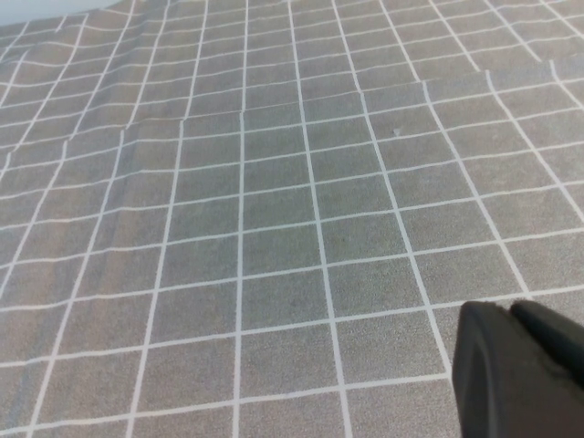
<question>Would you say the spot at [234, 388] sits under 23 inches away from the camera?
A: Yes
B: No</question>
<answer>A</answer>
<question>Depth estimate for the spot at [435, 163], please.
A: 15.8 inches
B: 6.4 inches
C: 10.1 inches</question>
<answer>A</answer>
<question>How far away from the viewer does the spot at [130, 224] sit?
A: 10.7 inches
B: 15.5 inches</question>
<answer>B</answer>
